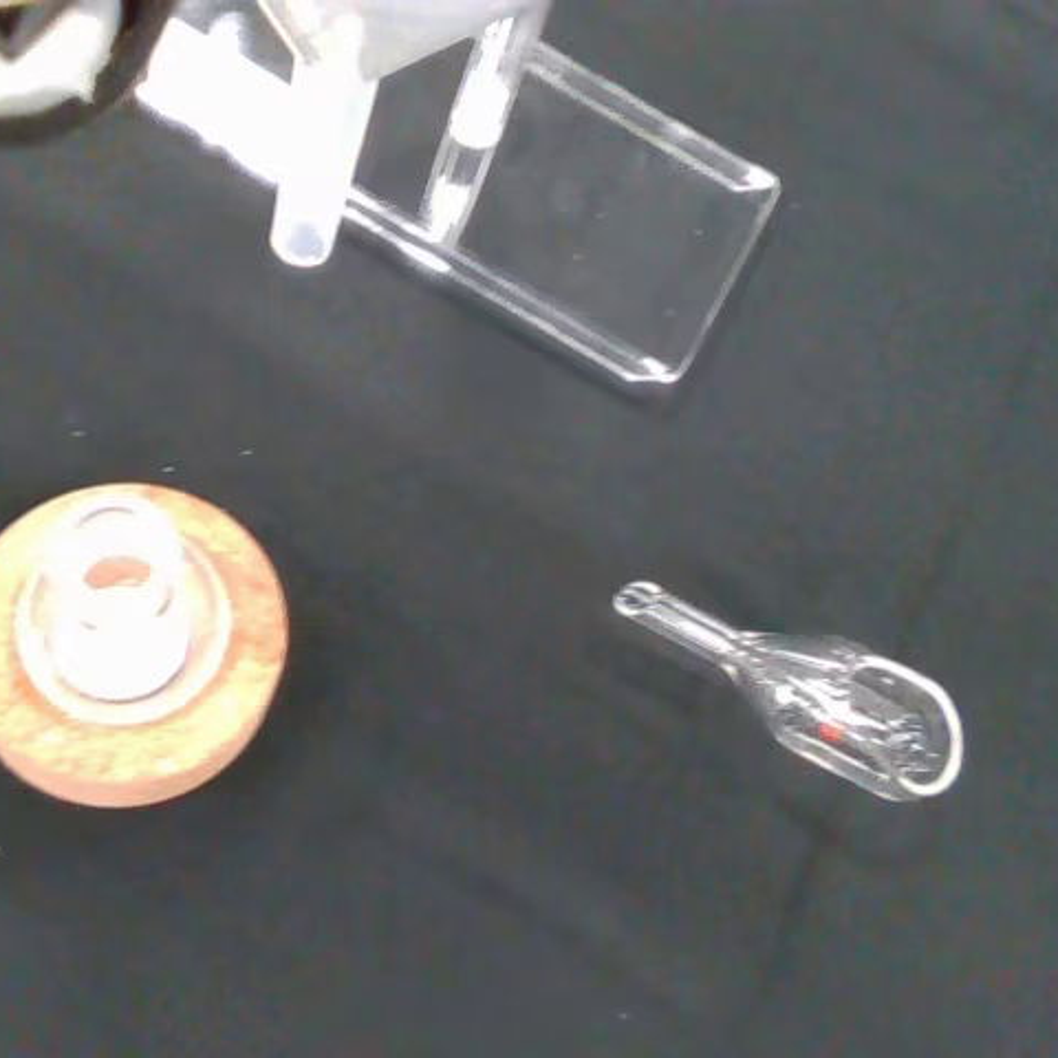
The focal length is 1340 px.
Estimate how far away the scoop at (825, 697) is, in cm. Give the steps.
Real size ≈ 11.2 cm
Edges: (615, 593), (960, 765)
Apparent size = √((960 − 615)² + (765 − 593)²) = 385 px
Depth = focal length × real size / apparent size = 1340 × 11.2 / 385 = 39.0 cm
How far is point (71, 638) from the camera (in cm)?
32.2
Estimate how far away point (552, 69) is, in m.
0.475
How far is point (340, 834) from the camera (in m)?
0.359
